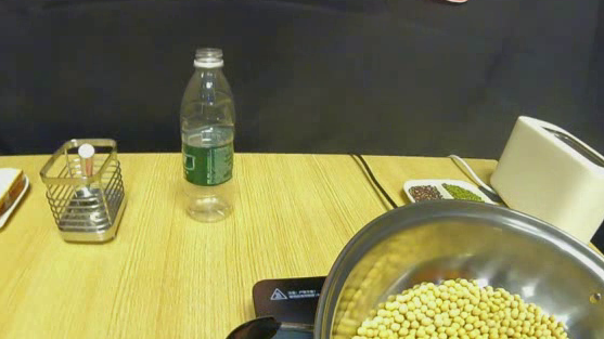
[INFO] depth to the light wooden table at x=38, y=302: 25.4 cm.
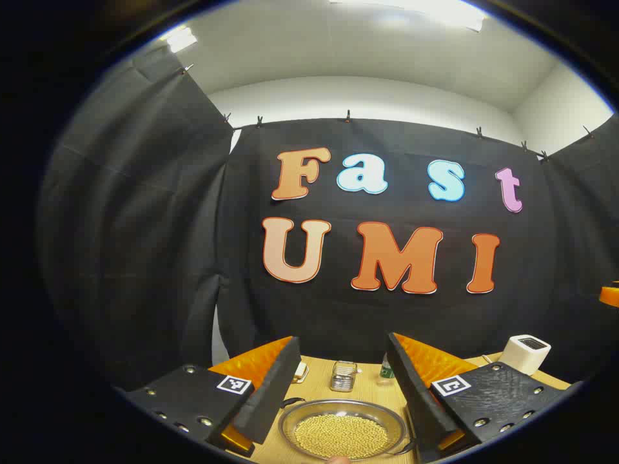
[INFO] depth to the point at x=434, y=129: 77.8 cm.
